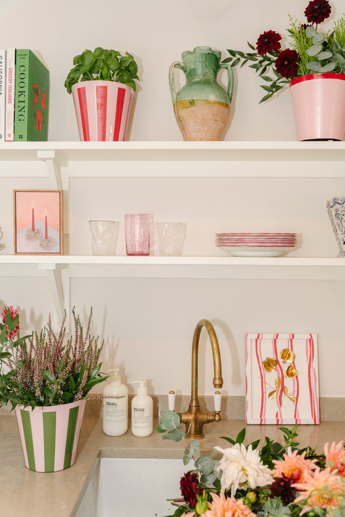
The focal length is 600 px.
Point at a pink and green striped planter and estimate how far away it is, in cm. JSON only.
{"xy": [50, 435], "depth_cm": 156.2}
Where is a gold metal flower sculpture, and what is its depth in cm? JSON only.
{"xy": [288, 373], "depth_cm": 188.2}
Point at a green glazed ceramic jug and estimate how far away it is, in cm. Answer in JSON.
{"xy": [201, 95], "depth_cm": 168.7}
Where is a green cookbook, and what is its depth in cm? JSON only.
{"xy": [31, 98], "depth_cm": 174.6}
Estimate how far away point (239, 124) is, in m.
1.895
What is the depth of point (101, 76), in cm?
172.3
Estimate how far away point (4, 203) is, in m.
1.933
